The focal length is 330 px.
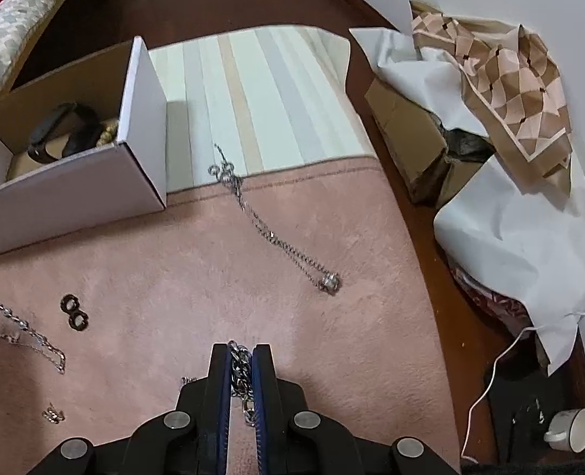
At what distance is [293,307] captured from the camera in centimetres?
18.4

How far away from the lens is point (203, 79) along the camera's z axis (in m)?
0.27

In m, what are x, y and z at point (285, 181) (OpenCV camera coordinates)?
(-0.004, -0.037, 0.221)

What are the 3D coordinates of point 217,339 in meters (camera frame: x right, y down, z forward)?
(-0.041, 0.056, 0.175)

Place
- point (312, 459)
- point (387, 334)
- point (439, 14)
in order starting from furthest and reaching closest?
1. point (439, 14)
2. point (387, 334)
3. point (312, 459)

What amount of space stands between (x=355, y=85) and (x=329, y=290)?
0.90 meters

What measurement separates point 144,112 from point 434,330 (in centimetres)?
22.0

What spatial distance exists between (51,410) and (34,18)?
0.97 metres

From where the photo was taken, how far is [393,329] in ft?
0.58

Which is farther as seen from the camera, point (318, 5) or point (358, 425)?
point (318, 5)

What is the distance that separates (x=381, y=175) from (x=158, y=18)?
1502mm

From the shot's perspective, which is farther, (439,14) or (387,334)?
(439,14)

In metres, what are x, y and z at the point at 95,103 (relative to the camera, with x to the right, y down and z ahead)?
(-0.162, -0.121, 0.234)

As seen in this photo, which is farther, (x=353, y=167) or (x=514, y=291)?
(x=514, y=291)

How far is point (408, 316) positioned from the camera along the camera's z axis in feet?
0.60

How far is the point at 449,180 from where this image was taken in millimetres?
577

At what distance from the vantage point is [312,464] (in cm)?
6.1

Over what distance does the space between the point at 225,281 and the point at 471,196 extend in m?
0.55

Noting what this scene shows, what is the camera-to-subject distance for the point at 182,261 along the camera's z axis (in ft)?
0.64

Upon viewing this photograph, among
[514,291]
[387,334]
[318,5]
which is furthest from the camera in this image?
[318,5]

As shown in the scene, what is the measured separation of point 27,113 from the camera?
8.35 inches

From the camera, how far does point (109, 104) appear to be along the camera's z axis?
0.24m

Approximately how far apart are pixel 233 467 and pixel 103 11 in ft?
6.85
